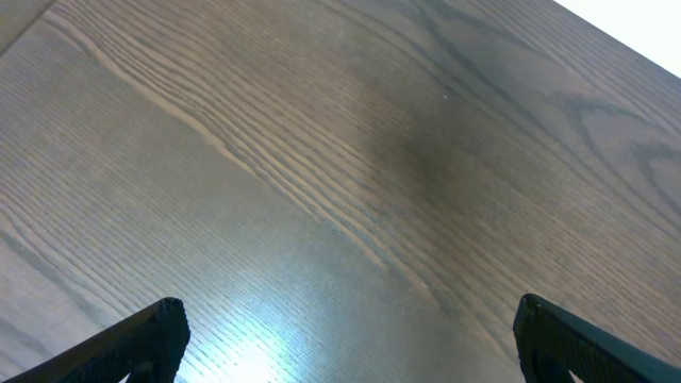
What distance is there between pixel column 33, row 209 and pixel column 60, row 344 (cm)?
12.7 centimeters

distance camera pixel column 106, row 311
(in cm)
31.0 centimeters

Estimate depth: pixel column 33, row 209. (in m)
0.322 meters

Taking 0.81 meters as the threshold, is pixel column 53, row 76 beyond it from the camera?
no

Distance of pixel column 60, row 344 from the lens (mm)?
302 millimeters

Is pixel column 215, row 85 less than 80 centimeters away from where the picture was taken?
yes

